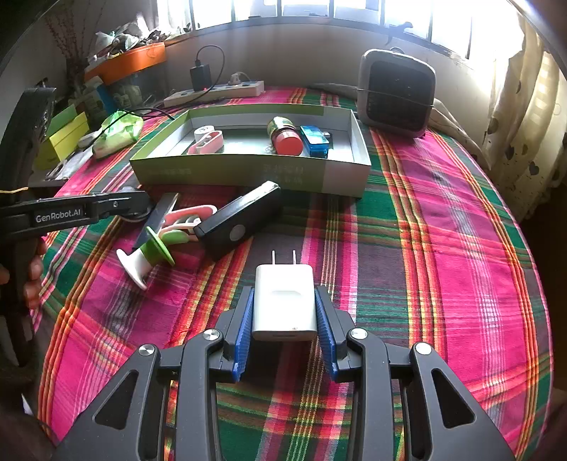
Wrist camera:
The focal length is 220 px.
From the image, the width of the white charger at (284, 290) is estimated at 3.1 cm.
Looking through the camera, the plaid cloth at (430, 258) is about 14.1 cm away.
